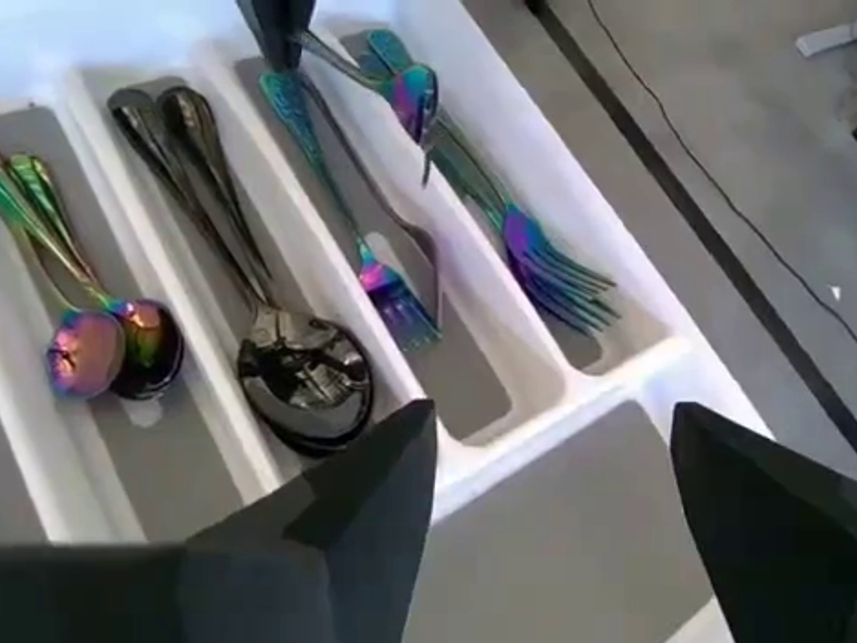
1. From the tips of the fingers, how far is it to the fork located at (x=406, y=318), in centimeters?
18.0 cm.
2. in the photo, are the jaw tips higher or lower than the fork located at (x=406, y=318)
Lower.
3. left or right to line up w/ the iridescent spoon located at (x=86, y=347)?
Left.
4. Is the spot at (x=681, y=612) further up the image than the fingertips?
No.
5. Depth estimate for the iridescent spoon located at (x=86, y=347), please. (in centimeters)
22.5 cm.
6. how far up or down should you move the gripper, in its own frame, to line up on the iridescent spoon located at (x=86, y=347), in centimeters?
3.2 cm down.
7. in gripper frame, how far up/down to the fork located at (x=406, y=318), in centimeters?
4.0 cm down.
